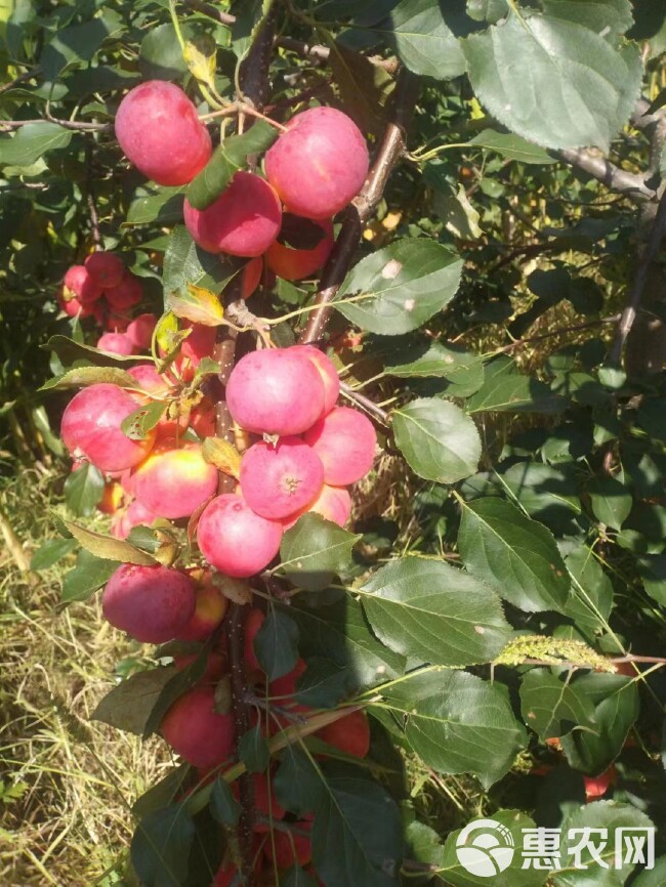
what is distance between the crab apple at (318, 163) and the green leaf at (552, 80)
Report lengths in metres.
It's about 0.093 meters.
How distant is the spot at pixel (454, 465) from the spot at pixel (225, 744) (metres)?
0.159 meters or so.
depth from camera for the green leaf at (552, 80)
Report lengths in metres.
Somewhere near 0.378 meters.
